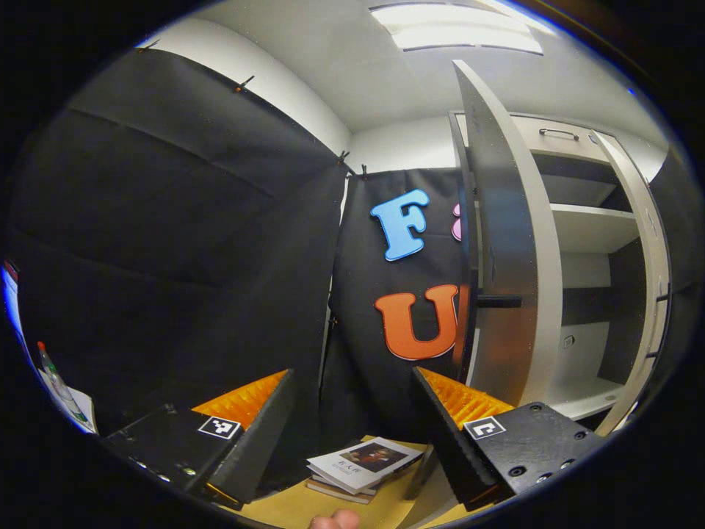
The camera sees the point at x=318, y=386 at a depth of 872 millimeters.
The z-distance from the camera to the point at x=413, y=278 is 920 millimeters.
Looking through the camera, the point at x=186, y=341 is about 461 millimeters away.
